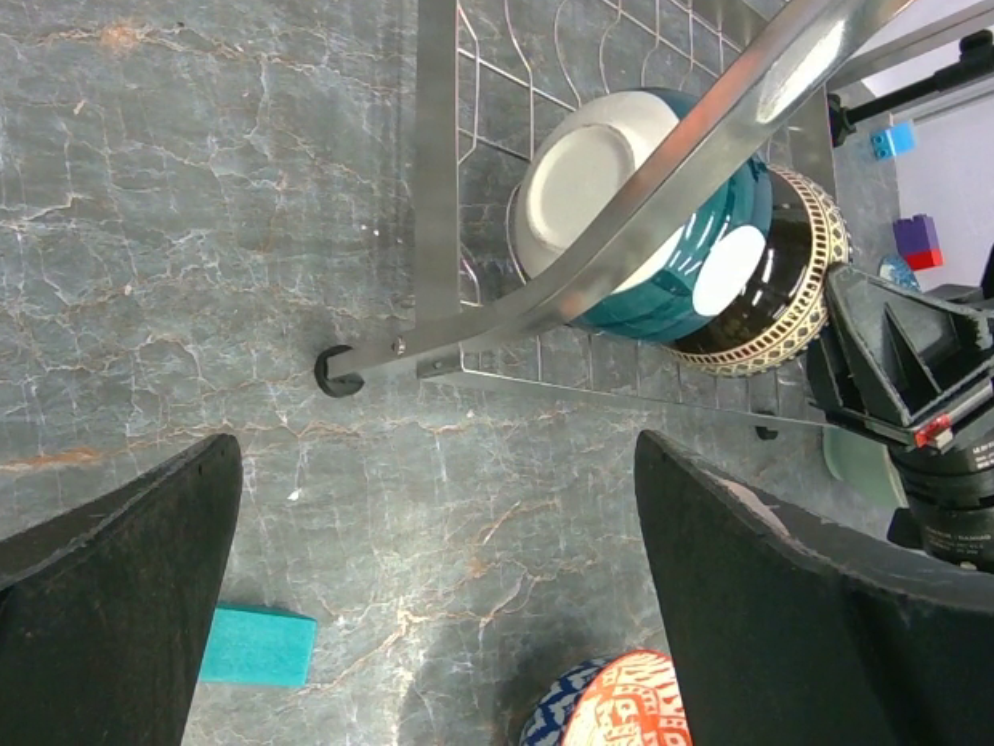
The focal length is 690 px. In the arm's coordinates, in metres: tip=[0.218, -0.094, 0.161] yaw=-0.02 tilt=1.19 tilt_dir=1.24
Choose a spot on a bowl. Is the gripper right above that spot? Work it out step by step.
Bowl: at (680, 287)
Going straight down, the gripper lands at: (195, 476)
Error right in the image ~ 0.149 m
Error up in the image ~ 0.074 m
Image right, in the arm's axes = (cos(yaw), sin(yaw)) = (cos(-0.02), sin(-0.02)) = (1.000, -0.020)
Image up, in the arm's axes = (-sin(yaw), cos(yaw)) = (0.020, 1.000)
Move = error right * image right + error up * image up = 0.149 * (1.000, -0.020) + 0.074 * (0.020, 1.000) = (0.150, 0.071) m
New position = tip + move = (0.218, -0.094) + (0.150, 0.071) = (0.368, -0.023) m
Distance to move = sqrt(0.150**2 + 0.071**2) = 0.166 m
Lined up (within 0.02 m)? 0.166 >= 0.02, so no
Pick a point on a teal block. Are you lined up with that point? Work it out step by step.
Teal block: at (260, 642)
Going straight down, the gripper lands at: (195, 476)
Error right in the image ~ 0.019 m
Error up in the image ~ -0.060 m
Image right, in the arm's axes = (cos(yaw), sin(yaw)) = (cos(-0.02), sin(-0.02)) = (1.000, -0.020)
Image up, in the arm's axes = (-sin(yaw), cos(yaw)) = (0.020, 1.000)
Move = error right * image right + error up * image up = 0.019 * (1.000, -0.020) + (-0.060) * (0.020, 1.000) = (0.018, -0.060) m
New position = tip + move = (0.218, -0.094) + (0.018, -0.060) = (0.236, -0.154) m
Distance to move = sqrt(0.018**2 + (-0.060)**2) = 0.063 m
Lined up (within 0.02 m)? 0.063 >= 0.02, so no
